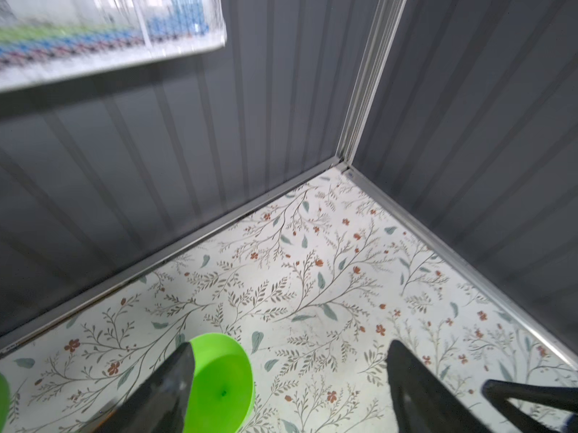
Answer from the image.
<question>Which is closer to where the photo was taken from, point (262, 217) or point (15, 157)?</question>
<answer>That's point (15, 157).</answer>
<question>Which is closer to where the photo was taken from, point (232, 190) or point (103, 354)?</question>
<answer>That's point (103, 354).</answer>
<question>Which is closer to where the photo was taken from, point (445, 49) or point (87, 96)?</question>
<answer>That's point (87, 96).</answer>
